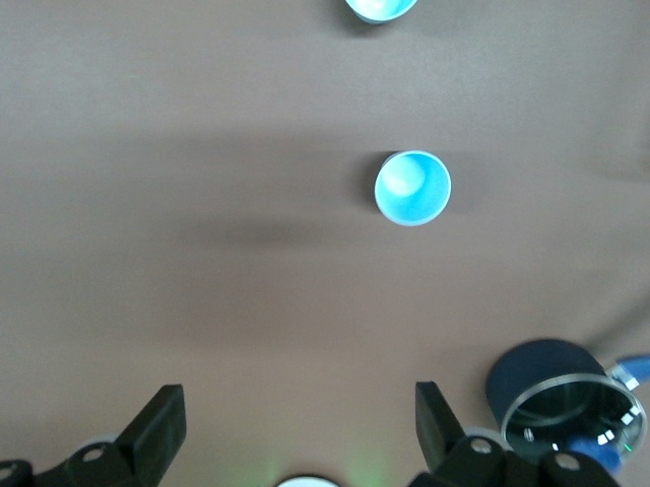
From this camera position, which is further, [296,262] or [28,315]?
[28,315]

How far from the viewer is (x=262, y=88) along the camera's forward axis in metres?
0.447

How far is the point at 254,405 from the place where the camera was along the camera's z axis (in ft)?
2.025

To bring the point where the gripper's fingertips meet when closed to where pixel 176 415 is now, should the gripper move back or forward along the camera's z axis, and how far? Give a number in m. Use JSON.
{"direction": "back", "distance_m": 0.022}

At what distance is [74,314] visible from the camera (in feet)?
1.897

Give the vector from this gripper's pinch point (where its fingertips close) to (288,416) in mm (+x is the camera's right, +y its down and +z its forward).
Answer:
(-51, 213, 458)

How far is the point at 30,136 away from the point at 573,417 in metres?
0.778

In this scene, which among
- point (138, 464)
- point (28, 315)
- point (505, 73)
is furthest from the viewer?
point (28, 315)

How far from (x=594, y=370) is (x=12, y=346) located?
2.745 ft

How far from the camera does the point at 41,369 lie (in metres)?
0.621

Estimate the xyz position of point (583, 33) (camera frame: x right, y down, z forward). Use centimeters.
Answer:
(26.7, -22.1, 40.6)

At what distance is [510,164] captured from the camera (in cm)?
46.0

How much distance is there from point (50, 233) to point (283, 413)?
0.428m

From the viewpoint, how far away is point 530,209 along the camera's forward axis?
1.564ft

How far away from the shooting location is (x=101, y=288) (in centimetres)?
55.9

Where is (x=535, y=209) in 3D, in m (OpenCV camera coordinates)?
(0.254, -0.043, 0.476)

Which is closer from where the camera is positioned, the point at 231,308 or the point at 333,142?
the point at 333,142

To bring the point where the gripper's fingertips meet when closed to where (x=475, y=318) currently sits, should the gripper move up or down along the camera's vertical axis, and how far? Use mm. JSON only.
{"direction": "down", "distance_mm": 40}

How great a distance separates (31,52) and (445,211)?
1.706 feet

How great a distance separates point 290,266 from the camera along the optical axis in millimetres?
525

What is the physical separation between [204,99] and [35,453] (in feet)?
2.290

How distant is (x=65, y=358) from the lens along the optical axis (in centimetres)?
61.0

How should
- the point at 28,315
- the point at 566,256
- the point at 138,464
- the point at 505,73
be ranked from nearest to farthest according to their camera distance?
the point at 138,464 < the point at 505,73 < the point at 566,256 < the point at 28,315

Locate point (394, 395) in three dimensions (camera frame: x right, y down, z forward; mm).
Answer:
(101, 227, 592)

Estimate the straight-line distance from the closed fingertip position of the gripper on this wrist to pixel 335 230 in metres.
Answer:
0.350

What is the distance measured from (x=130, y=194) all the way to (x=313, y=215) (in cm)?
23.8
